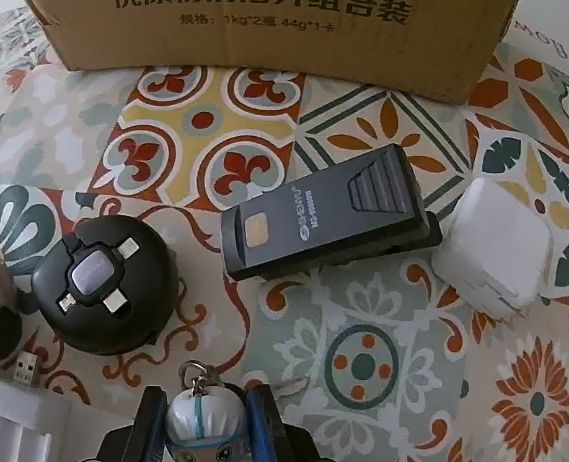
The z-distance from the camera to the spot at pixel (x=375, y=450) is 12.4cm.
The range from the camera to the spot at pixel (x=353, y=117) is 18.6cm.
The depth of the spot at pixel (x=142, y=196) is 16.3cm.
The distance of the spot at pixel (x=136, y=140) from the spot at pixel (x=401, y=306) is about 14.4cm.
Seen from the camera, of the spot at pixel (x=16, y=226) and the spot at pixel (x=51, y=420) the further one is the spot at pixel (x=16, y=226).
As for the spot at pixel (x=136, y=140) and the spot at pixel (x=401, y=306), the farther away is the spot at pixel (x=136, y=140).
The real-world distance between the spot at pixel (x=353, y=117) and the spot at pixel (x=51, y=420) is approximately 19.3cm.
